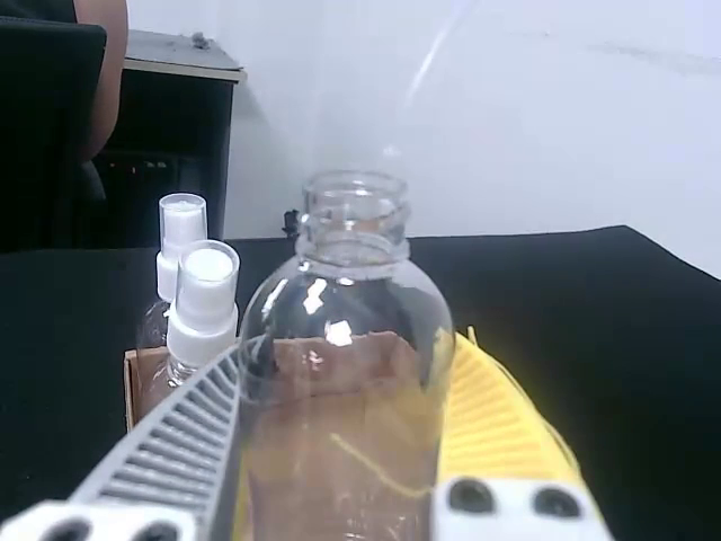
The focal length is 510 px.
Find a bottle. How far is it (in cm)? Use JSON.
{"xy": [346, 344], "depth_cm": 9.2}
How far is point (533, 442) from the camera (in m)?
0.090
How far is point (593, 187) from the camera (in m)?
0.801
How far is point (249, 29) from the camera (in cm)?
148.4
